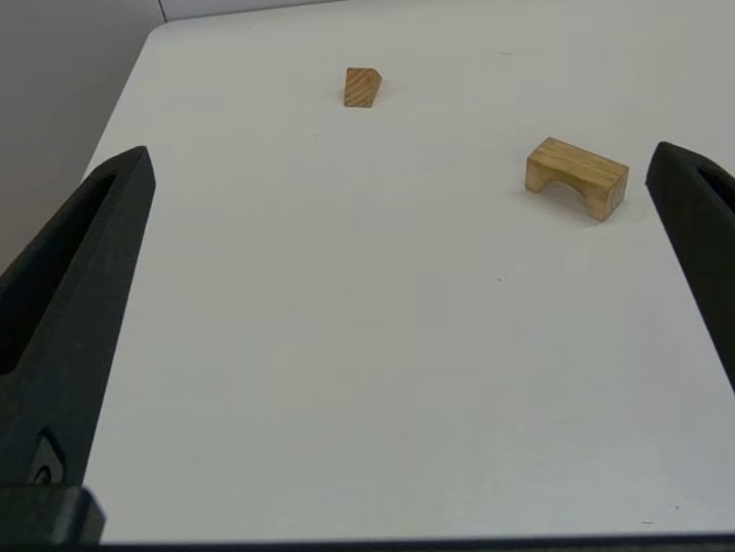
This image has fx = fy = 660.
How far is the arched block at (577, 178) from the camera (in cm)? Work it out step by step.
Physical size ≈ 6.8 cm
Edge pixels: (527, 157), (623, 198)
Size in the image = sqrt((623 - 527)^2 + (198 - 157)^2) = 104 px
Distance from the camera = focal length * physical size / size in the image = 660 * 6.8 / 104 = 43.2 cm
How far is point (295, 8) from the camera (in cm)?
73.4
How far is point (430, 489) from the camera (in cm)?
31.9
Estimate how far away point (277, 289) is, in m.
0.426
